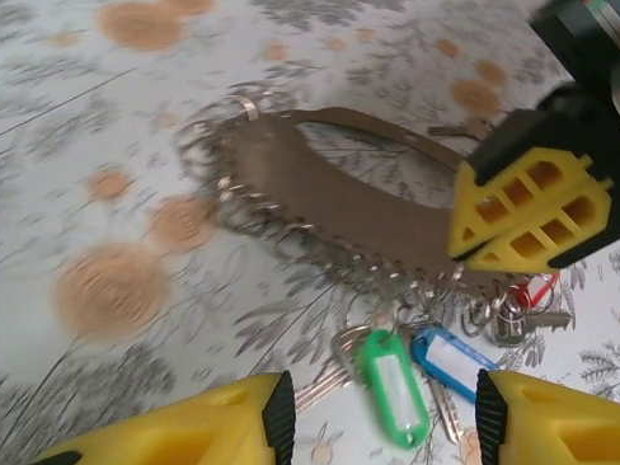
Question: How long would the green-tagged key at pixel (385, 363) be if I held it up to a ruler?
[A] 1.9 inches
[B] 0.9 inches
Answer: [A]

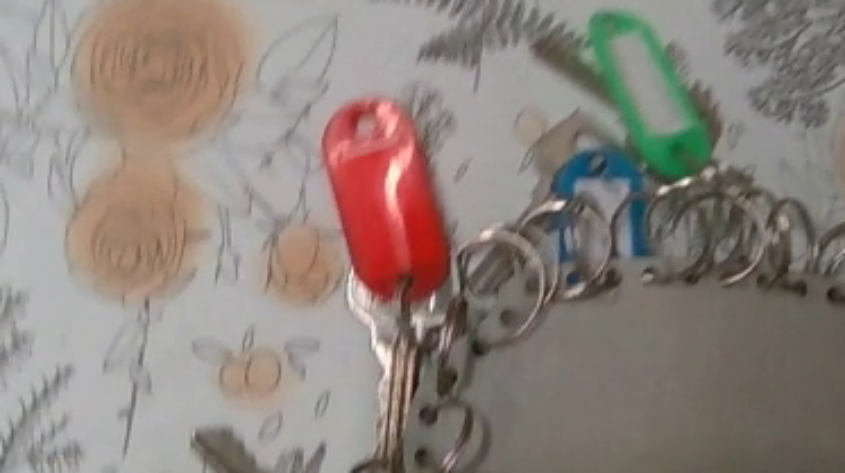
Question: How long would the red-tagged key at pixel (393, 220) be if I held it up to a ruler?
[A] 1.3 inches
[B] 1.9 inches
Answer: [B]

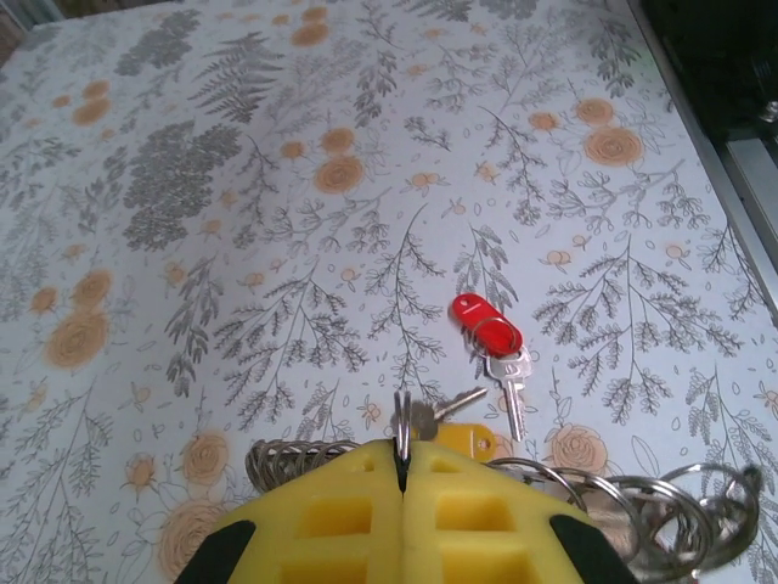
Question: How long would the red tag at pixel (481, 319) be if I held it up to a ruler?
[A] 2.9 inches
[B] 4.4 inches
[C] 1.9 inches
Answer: [C]

